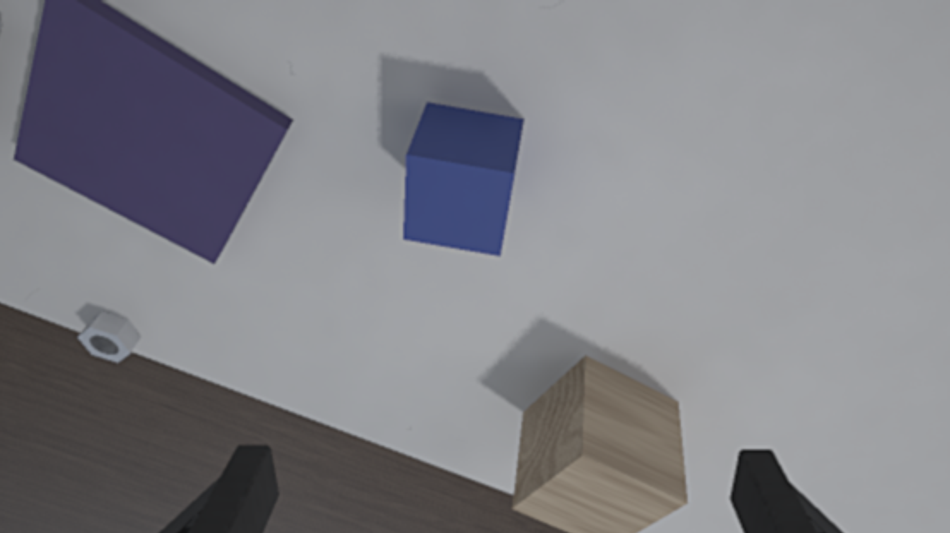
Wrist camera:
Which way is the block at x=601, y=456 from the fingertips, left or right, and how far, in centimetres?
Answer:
Right 3.5 centimetres
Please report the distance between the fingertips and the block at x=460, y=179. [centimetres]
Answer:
Approx. 11.6 centimetres
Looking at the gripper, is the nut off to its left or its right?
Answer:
Left
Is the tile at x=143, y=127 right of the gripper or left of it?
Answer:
Left
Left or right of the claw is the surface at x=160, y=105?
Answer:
Left
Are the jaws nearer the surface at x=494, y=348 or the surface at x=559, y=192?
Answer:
The surface at x=559, y=192
